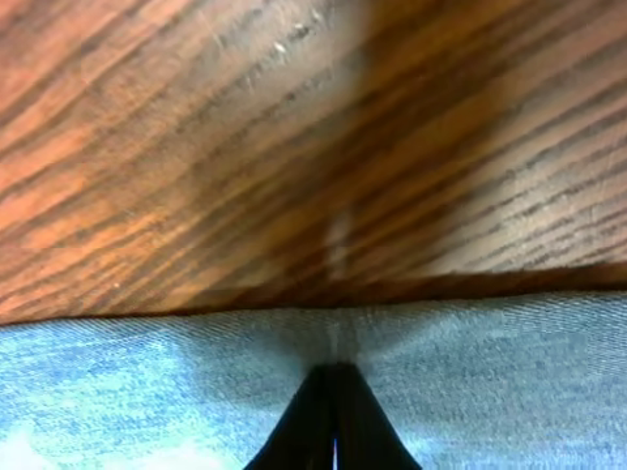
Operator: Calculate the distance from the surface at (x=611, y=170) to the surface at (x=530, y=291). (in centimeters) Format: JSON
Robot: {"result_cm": 2.6}
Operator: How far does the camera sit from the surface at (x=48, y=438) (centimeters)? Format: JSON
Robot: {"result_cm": 11.6}
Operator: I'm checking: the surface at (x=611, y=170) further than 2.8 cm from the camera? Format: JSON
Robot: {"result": true}
